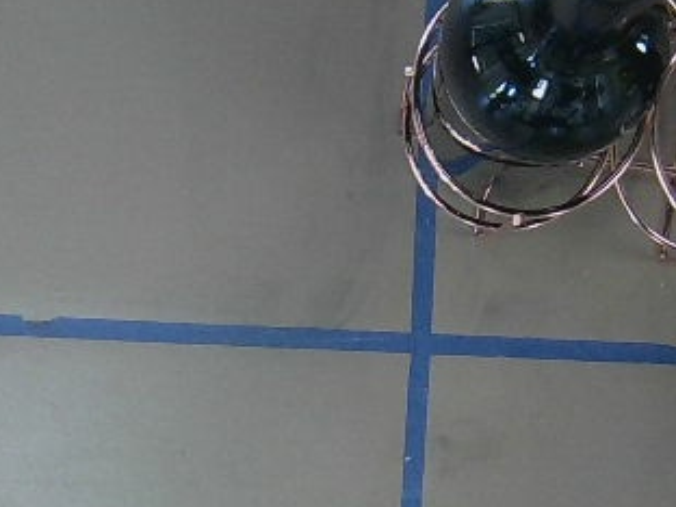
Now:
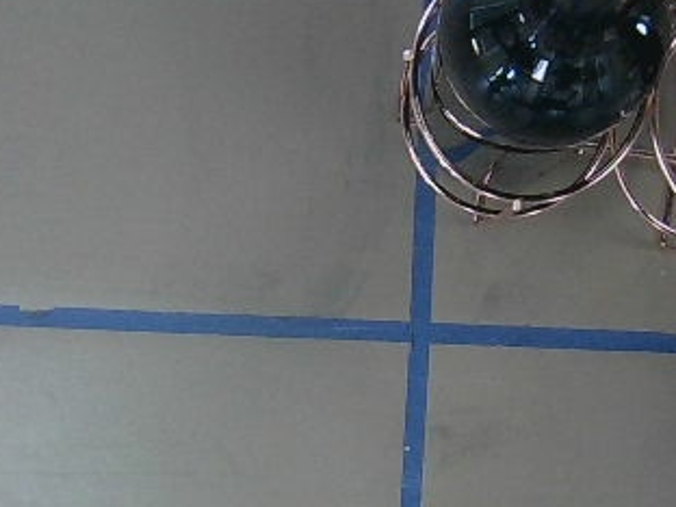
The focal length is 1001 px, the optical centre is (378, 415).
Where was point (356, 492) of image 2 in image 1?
[356, 502]
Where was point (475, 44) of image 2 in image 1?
[476, 61]
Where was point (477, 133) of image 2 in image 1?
[478, 147]
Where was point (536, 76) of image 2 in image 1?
[536, 94]
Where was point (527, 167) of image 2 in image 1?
[527, 181]
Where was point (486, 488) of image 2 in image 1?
[486, 498]
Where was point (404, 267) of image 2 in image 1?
[405, 278]
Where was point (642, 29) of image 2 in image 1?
[642, 47]
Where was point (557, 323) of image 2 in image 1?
[557, 335]
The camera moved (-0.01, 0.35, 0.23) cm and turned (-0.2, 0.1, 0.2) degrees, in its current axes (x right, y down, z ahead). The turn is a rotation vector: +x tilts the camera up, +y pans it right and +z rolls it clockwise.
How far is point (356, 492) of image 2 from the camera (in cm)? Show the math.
Match in image 1: (356, 502)
Lens distortion: small
With the camera's turn undone = (356, 502) rotated by (0.2, -0.1, -0.2) degrees = (355, 499)
Disparity in y = 499 - 492 = 7 px, too small to triangulate
Estimated depth ~ 48.4 cm
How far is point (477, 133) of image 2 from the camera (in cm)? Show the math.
Match in image 1: (478, 147)
Lens distortion: small
With the camera's turn undone = (478, 147) rotated by (0.2, -0.1, -0.2) degrees = (475, 143)
Disparity in y = 143 - 133 = 10 px
Pixels from centre = 143 - 415 = -272 px
Depth = (focal length * move down - pixels from centre * move ahead) / disparity = (1001 * 0.35 - (-272) * 0.23) / 10 = (350.35 - (-62.56)) / 10 = 412.91 / 10 = 41.3 cm
